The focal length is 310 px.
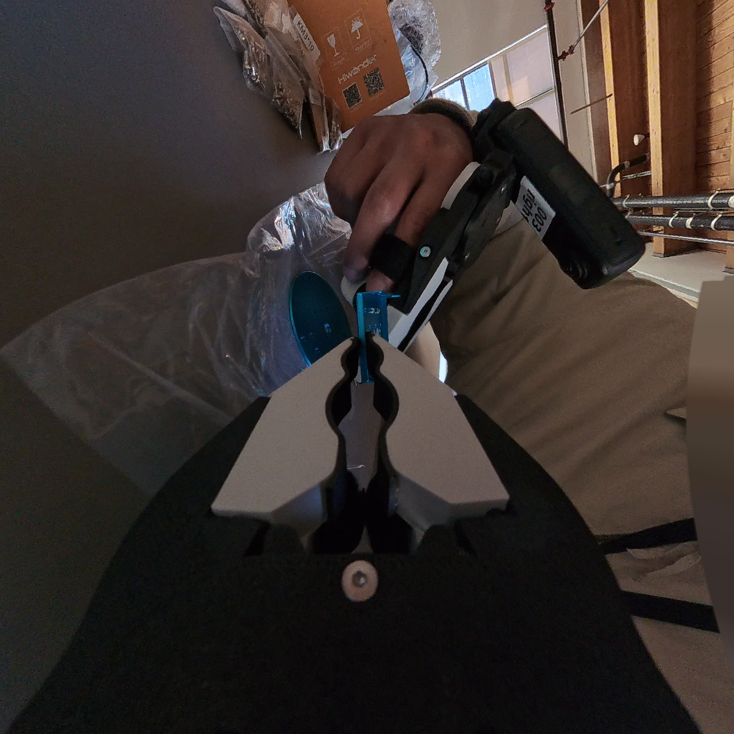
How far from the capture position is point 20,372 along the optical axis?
0.07 metres

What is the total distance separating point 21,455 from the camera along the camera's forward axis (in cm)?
6.8

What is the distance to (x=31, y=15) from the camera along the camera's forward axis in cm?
9.0

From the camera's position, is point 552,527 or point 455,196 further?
point 455,196

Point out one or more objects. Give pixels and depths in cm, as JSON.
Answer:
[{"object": "dark grey table", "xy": [119, 159], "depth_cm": 10.5}, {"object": "blue metal bracket", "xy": [371, 314], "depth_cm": 14.9}, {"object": "bag", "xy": [179, 337], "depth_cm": 9.6}, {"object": "disc", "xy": [315, 322], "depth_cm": 20.3}, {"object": "orange cardboard box", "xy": [357, 59], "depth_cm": 29.9}]

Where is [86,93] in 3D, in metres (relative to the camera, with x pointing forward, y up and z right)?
(0.099, 0.088, -0.091)

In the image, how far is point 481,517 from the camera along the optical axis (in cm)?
6.4

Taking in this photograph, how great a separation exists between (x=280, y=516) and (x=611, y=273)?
20.0 centimetres

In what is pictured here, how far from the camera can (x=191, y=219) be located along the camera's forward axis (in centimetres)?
12.7

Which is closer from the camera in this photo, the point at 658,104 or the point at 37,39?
the point at 37,39

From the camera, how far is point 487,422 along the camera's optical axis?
0.283ft

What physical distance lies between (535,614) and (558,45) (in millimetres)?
7039

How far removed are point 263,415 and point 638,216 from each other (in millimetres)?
5290

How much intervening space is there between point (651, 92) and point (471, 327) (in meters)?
5.25

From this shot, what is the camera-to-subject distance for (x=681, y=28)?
3.06 m

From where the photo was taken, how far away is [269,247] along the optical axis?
6.71 inches

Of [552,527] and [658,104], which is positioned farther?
[658,104]

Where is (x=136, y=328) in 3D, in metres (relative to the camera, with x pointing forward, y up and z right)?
(0.079, 0.010, -0.059)
